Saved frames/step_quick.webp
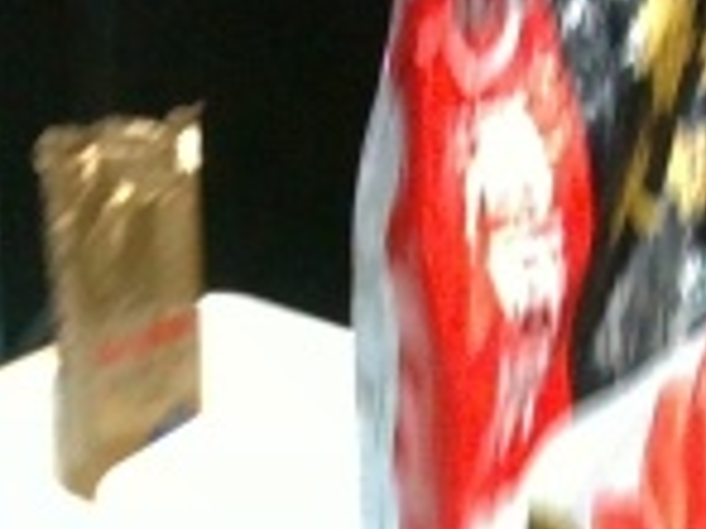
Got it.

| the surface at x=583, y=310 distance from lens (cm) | 20 |
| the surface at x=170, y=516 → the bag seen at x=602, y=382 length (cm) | 25 |
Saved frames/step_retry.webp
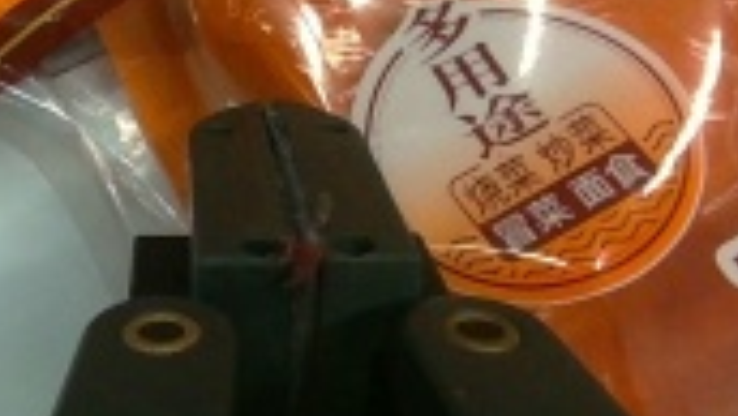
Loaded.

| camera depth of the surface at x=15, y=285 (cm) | 10 |
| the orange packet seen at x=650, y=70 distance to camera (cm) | 11 |
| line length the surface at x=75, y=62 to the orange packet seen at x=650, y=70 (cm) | 7 |
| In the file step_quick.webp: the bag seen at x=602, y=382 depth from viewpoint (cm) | 20 |
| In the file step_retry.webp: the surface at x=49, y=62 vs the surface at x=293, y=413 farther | surface at x=49, y=62 |
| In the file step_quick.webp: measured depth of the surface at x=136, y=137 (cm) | 42 |
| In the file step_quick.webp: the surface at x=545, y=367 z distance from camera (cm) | 19 |
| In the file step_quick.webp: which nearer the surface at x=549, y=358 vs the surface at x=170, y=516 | surface at x=549, y=358 |
